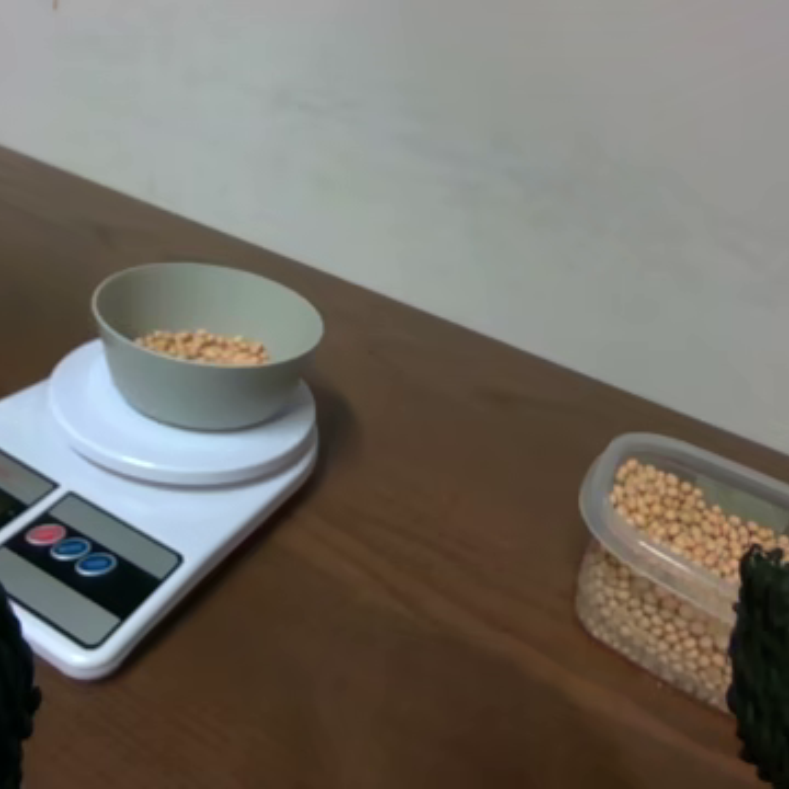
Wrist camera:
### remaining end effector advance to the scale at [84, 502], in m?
0.201 metres from the fingertips.

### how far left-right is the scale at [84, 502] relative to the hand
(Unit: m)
0.128 metres to the left, more or less.

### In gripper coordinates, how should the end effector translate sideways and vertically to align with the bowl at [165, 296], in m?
You'd move 0.117 metres to the left and 0.052 metres down.

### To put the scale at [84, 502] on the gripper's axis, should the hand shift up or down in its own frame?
It's down in the gripper's frame.

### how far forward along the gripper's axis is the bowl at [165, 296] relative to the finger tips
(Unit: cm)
About 33.0 centimetres along the axis.

